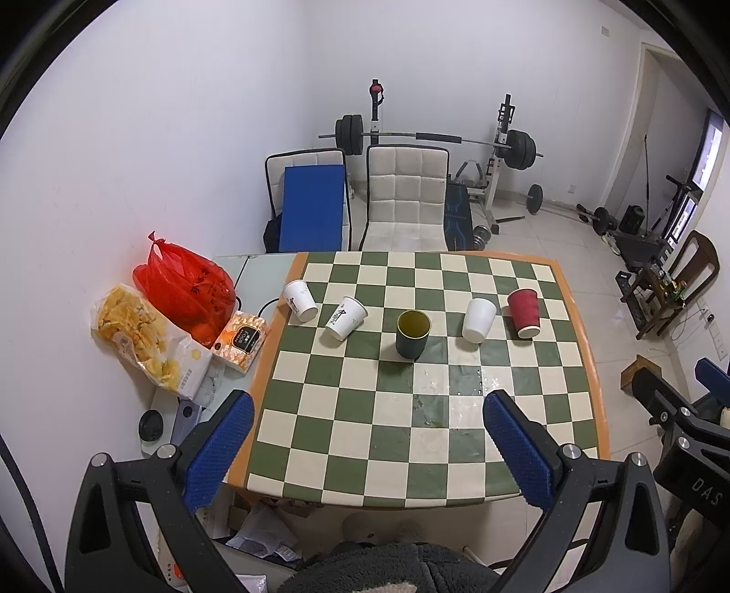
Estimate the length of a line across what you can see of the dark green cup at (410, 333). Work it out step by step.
True span ~ 10.6 cm
Edges: (405, 357), (417, 310)
Span in pixels = sqrt((417 - 405)**2 + (357 - 310)**2) = 49 px
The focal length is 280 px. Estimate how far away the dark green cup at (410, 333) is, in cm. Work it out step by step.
Depth = focal length * true span / span in pixels = 280 * 10.6 / 49 = 60.6 cm
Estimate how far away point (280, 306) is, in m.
0.733
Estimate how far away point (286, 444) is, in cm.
51.6
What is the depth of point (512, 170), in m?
2.123
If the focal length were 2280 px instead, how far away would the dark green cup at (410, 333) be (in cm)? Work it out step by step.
Depth = focal length * true span / span in pixels = 2280 * 10.6 / 49 = 493.2 cm
